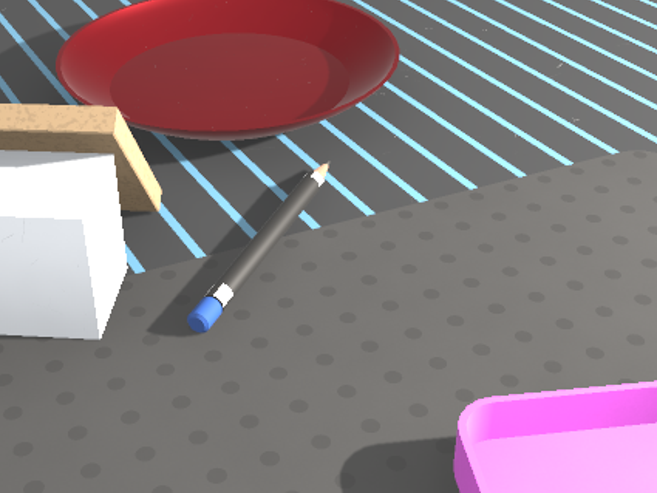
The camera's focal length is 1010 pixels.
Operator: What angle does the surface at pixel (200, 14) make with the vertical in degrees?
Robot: approx. 55 degrees
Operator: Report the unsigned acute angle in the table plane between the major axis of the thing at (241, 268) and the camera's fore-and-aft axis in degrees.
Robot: approx. 22 degrees
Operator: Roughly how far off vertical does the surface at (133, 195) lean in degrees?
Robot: approx. 38 degrees
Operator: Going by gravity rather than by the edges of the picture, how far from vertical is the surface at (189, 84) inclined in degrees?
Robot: approx. 90 degrees
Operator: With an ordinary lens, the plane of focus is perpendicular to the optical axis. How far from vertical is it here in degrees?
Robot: approx. 35 degrees
